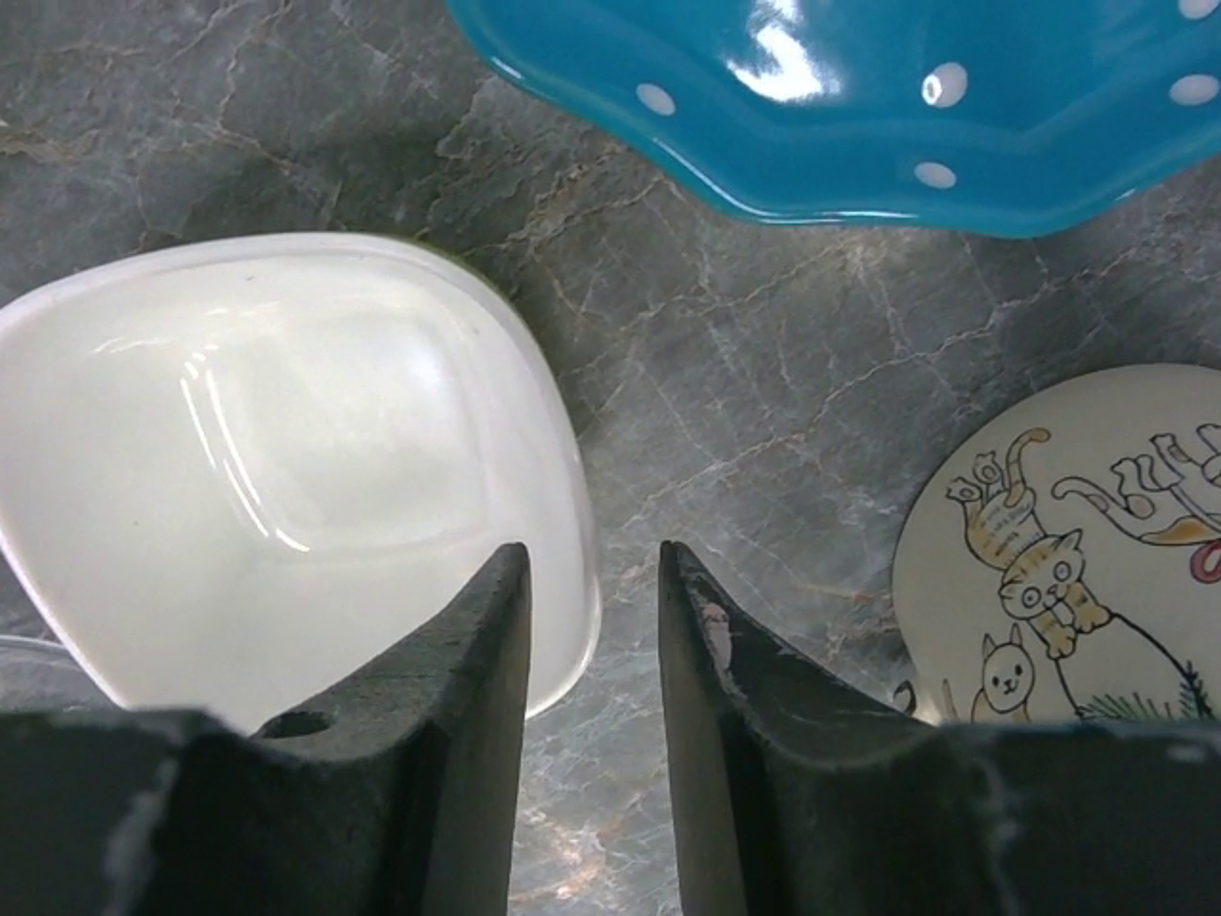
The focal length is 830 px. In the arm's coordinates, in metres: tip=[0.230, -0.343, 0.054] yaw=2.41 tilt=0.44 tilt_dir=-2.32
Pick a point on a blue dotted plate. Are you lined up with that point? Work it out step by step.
Blue dotted plate: at (968, 115)
Spot straight below the gripper: (592, 504)
Offset right in the image ≈ 0.068 m
Offset up in the image ≈ 0.074 m
Image right, in the arm's axes = (cos(yaw), sin(yaw)) = (cos(2.41), sin(2.41)) = (-0.744, 0.668)
Image up, in the arm's axes = (-sin(yaw), cos(yaw)) = (-0.668, -0.744)
Move = offset right · image right + offset up · image up = 0.068 · (-0.744, 0.668) + 0.074 · (-0.668, -0.744) = (-0.100, -0.010) m
New position = tip + move = (0.230, -0.343) + (-0.100, -0.010) = (0.130, -0.353) m
Distance to move = √((-0.100)² + (-0.010)²) = 0.100 m
Lined up (within 0.02 m)? 0.100 ≥ 0.02, so no
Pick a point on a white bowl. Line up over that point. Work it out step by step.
White bowl: at (266, 443)
Spot straight below the gripper: (592, 504)
Offset right in the image ≈ -0.071 m
Offset up in the image ≈ 0.007 m
Image right, in the arm's axes = (cos(yaw), sin(yaw)) = (cos(2.41), sin(2.41)) = (-0.744, 0.668)
Image up, in the arm's axes = (-sin(yaw), cos(yaw)) = (-0.668, -0.744)
Move = offset right · image right + offset up · image up = -0.071 · (-0.744, 0.668) + 0.007 · (-0.668, -0.744) = (0.048, -0.053) m
New position = tip + move = (0.230, -0.343) + (0.048, -0.053) = (0.278, -0.396) m
Distance to move = √(0.048² + (-0.053)²) = 0.072 m
Lined up before moving (within 0.02 m)? 0.072 ≥ 0.02, so no
